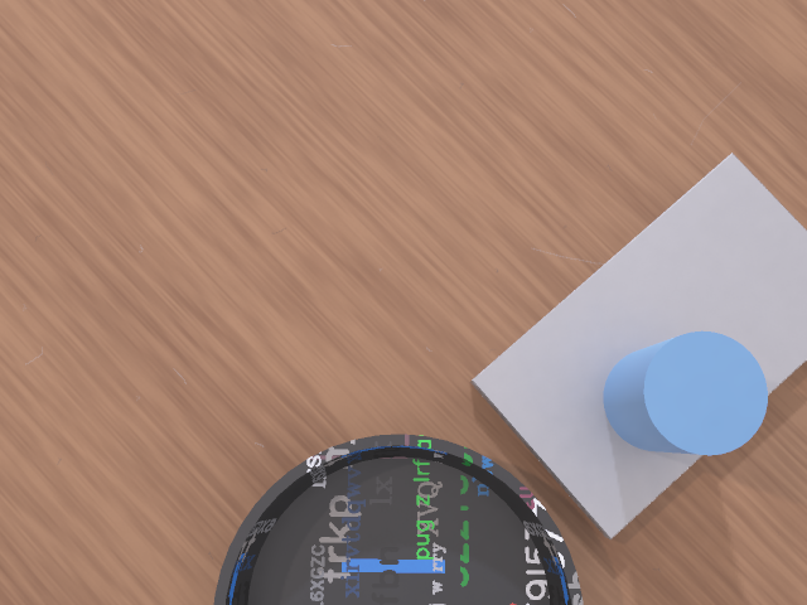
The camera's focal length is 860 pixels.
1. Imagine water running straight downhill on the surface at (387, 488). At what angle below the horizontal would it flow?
0 degrees
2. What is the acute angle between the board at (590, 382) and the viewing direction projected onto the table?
50 degrees
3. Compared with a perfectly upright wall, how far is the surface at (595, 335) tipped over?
90 degrees
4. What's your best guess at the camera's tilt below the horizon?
81 degrees
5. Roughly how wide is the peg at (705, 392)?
36 millimeters
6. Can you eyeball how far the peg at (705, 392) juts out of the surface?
52 millimeters
